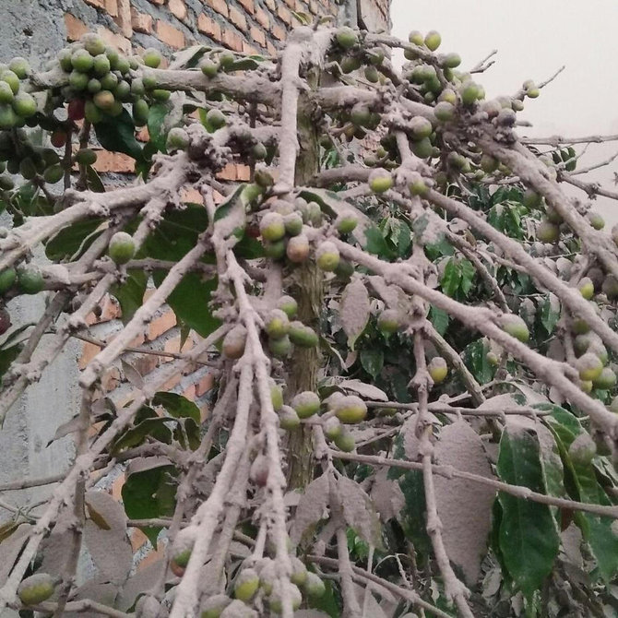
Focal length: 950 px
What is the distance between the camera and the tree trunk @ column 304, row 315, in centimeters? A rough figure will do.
~63 cm.
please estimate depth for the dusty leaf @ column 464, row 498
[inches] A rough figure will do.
~22 in.
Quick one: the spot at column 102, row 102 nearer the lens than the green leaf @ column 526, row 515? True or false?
False.
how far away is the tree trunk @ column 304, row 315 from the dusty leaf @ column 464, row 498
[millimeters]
~162 mm.
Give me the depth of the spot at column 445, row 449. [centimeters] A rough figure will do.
~57 cm.
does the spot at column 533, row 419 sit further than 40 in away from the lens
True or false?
False.
